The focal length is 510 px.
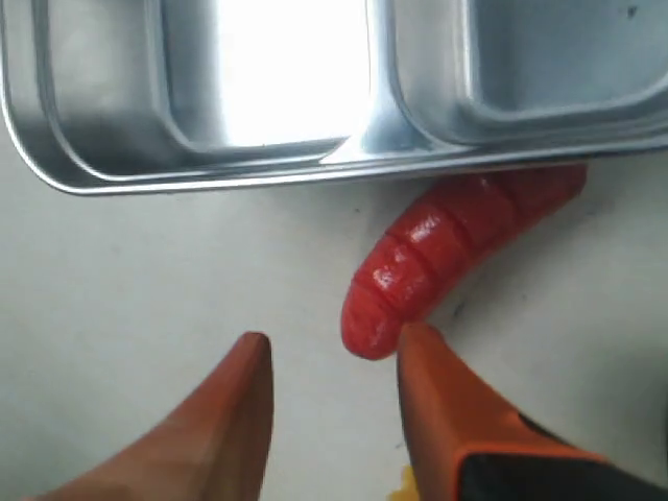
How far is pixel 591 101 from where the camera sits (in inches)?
5.95

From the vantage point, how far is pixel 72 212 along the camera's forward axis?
25.2 centimetres

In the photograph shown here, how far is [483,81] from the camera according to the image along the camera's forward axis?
16.3cm

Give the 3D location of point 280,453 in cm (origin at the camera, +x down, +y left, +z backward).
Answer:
(9.2, 2.1, -21.2)

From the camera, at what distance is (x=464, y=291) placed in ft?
0.561

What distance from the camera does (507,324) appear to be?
166mm

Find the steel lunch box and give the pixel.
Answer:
[208,166]

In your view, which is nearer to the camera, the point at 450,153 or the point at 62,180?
the point at 450,153

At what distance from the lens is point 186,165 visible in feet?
0.677

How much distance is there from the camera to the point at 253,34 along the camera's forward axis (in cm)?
19.7

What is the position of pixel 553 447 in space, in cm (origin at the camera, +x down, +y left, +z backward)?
(2.9, -3.0, -7.0)

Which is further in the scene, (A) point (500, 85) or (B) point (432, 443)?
(A) point (500, 85)

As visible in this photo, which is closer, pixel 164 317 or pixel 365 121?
pixel 365 121

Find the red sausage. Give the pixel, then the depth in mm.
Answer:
(451, 247), 144 mm

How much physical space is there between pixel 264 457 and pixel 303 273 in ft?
0.319

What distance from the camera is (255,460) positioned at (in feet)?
0.320

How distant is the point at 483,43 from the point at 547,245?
66 mm

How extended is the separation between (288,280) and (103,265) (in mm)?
102
